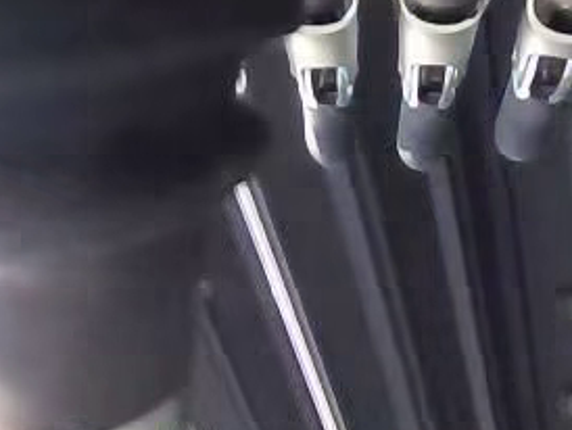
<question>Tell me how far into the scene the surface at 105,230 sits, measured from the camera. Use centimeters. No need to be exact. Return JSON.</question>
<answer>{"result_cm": 6}</answer>
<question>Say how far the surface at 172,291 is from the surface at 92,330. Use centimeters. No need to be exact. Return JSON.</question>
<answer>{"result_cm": 1}</answer>
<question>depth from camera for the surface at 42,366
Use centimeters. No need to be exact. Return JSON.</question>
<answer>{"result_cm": 7}</answer>
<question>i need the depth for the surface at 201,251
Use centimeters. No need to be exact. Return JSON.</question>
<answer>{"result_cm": 7}</answer>
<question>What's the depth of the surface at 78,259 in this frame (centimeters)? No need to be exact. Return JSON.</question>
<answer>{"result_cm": 6}</answer>
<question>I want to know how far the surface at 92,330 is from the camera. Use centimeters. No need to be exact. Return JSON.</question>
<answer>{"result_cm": 7}</answer>
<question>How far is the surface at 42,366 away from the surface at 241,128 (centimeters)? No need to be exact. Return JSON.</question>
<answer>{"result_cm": 3}</answer>
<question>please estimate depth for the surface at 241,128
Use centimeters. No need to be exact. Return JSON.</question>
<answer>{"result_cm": 7}</answer>
